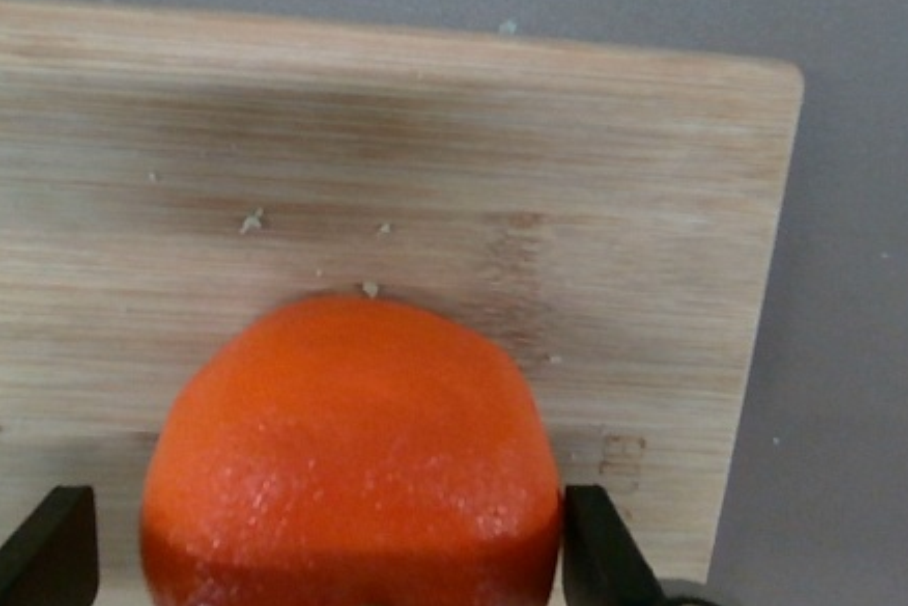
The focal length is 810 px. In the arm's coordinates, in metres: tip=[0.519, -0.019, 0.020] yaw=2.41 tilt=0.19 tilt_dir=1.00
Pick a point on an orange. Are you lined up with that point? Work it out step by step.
Orange: at (351, 494)
Going straight down, the gripper lands at: (333, 462)
Error right in the picture ~ 0.006 m
Error up in the picture ~ 0.028 m, after correcting for the viewing angle (in raw pixels, the point is below the landing spot)
Picture right, in the arm's axes = (cos(yaw), sin(yaw)) = (cos(2.41), sin(2.41)) = (-0.744, 0.668)
Picture up, in the arm's axes = (-sin(yaw), cos(yaw)) = (-0.668, -0.744)
Move = error right * picture right + error up * picture up = 0.006 * (-0.744, 0.668) + 0.028 * (-0.668, -0.744) = (-0.023, -0.017) m
Target = tip + move = (0.519, -0.019) + (-0.023, -0.017) = (0.496, -0.036) m
Length of the move = sqrt((-0.023)**2 + (-0.017)**2) = 0.029 m
Lined up (within 0.02 m)? 0.029 >= 0.02, so no
